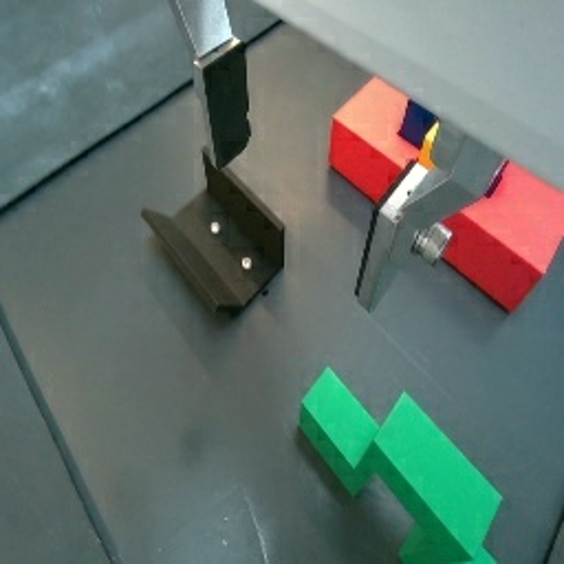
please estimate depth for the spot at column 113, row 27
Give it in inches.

17.2

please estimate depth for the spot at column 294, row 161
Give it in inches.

16.8

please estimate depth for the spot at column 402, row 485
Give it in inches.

7.4

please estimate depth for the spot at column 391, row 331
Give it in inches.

12.9

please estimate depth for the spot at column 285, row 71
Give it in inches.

20.1

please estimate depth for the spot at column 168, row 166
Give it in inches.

16.8

